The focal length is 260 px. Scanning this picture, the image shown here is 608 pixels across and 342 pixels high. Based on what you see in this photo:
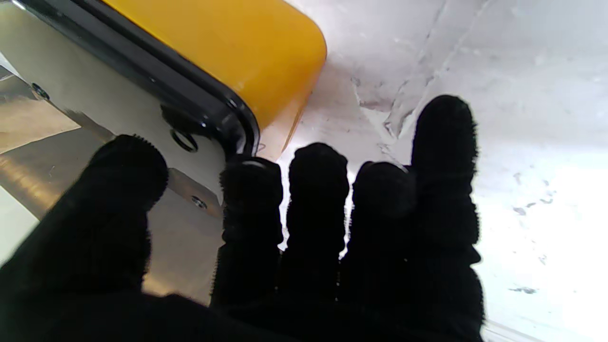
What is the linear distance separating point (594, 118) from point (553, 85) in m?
0.019

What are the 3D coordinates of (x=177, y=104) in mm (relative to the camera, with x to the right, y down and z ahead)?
(-40, -23, 83)

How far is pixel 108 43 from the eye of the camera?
0.085 metres

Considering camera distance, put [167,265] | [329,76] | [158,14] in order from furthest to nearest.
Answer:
[167,265] → [329,76] → [158,14]

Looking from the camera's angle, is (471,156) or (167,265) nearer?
(471,156)

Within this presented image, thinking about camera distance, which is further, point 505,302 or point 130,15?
point 505,302

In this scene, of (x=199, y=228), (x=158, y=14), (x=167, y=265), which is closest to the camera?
(x=158, y=14)

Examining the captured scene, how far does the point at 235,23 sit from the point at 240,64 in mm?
21

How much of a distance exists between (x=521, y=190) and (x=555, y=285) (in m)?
0.086

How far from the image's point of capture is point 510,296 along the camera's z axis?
0.625 ft

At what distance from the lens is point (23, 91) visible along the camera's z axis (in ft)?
1.819

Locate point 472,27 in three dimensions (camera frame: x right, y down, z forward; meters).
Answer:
(0.059, -0.051, 0.089)

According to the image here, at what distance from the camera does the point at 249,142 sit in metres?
0.096

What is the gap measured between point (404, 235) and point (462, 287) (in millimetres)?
19

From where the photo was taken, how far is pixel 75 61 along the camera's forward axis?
0.328 ft

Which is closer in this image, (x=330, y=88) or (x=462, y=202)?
(x=462, y=202)

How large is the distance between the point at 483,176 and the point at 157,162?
0.144 meters

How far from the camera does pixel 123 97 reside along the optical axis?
0.101 meters

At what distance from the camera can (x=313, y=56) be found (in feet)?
0.382

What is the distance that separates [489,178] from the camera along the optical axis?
12.8cm

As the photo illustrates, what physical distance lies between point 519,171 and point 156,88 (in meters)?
0.153

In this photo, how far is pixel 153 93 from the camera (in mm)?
86

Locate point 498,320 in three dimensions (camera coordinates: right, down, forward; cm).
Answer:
(17.6, 12.9, 22.8)
